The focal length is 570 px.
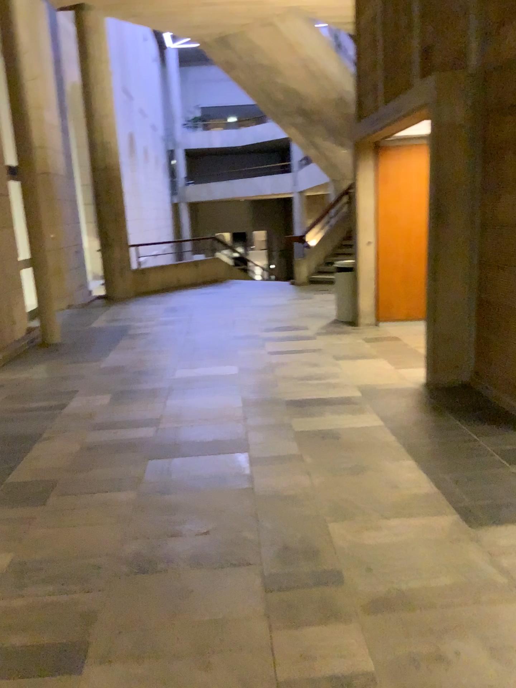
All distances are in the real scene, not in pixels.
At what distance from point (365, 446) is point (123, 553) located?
1.53 meters

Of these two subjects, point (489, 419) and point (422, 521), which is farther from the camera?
point (489, 419)

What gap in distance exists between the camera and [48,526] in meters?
2.63

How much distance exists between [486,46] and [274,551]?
11.2ft

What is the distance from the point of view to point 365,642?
183 centimetres

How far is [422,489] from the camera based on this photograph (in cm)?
278

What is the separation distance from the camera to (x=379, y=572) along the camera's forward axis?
218 cm

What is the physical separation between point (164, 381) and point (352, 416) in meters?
1.71

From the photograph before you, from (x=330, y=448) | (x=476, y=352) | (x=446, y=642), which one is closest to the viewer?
(x=446, y=642)

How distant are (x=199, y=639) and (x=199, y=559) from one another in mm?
453

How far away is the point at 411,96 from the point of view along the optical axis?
4.24 m

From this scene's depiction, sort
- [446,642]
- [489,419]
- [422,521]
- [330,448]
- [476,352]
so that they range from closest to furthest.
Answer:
[446,642]
[422,521]
[330,448]
[489,419]
[476,352]

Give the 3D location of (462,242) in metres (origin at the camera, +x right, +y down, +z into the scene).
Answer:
(1.51, -0.69, 4.20)

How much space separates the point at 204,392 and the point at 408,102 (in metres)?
2.68

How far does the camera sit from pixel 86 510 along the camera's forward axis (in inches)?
108

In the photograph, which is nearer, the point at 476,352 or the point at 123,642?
the point at 123,642

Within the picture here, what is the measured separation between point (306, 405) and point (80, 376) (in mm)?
2101

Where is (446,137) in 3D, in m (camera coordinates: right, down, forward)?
(1.37, -1.44, 4.12)

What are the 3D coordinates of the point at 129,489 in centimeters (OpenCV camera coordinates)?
(-66, 79, 295)

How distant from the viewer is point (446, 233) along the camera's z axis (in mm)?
4254

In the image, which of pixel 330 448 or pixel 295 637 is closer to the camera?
pixel 295 637

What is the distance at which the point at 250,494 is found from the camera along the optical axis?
283cm

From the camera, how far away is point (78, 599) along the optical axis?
211 cm
